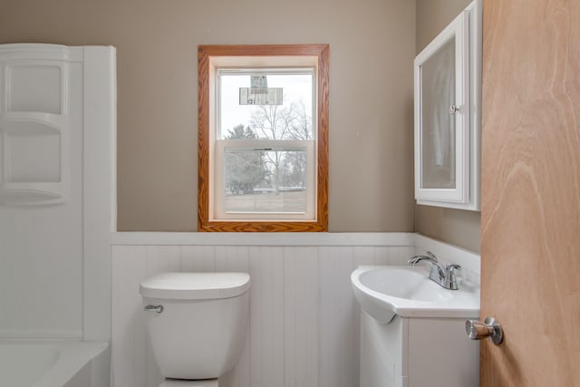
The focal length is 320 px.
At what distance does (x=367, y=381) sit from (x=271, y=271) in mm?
629

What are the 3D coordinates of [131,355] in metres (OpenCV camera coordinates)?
(-0.78, 0.80, 1.59)

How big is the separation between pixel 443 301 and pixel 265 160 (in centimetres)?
107

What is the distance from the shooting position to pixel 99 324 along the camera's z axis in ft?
5.21

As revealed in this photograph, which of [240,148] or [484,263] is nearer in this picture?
[484,263]

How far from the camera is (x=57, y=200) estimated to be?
1586 mm

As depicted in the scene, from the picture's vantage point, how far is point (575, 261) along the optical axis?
550 mm

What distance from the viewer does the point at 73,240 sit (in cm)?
160

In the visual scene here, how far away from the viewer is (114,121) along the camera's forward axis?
161cm

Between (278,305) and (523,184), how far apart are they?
1215 millimetres

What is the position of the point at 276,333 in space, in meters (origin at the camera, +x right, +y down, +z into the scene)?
(-0.07, 0.69, 1.59)

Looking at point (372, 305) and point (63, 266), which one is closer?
point (372, 305)

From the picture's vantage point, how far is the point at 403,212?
5.25 feet

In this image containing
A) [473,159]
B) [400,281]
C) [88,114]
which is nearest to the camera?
[473,159]

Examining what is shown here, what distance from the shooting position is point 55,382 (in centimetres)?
125

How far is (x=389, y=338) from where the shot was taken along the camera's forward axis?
1038mm

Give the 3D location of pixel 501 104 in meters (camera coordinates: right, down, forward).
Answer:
(0.50, -0.21, 0.76)

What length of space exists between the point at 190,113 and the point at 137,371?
4.28ft

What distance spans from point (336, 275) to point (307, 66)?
1.10m

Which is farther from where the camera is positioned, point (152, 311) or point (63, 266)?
point (63, 266)

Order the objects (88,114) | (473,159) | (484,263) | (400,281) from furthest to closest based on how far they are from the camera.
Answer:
(88,114) > (400,281) > (473,159) > (484,263)

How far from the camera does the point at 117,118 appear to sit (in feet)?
5.30

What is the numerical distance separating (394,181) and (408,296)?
57 centimetres
